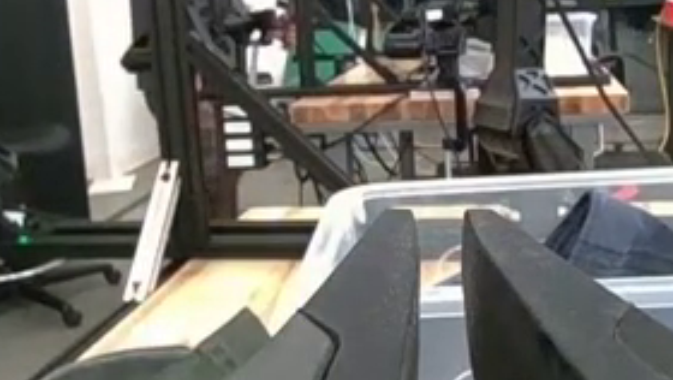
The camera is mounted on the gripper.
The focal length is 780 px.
Input: Can you tell how far the surface at x=73, y=61 is from the camera? A rough figure will do.
Output: 3.4 m.
Input: Ranking the surface at x=594, y=92 and the surface at x=215, y=87 by distance from the camera, which comes out farther?
Output: The surface at x=594, y=92.
Input: I want to know how far the surface at x=635, y=25 is from the camera. A rough figure will do.
Output: 4.1 m.
Input: Need to know the nearer one: the surface at x=3, y=10 or the surface at x=267, y=313.
Output: The surface at x=267, y=313.
Input: How far into the scene is the surface at x=304, y=123, counting from the camera? A rough figure will do.
Output: 1.8 m.
Input: How much distance lies between the surface at x=267, y=313 and the surface at x=304, y=123, point to point? A rough figure will do.
Output: 1.2 m.
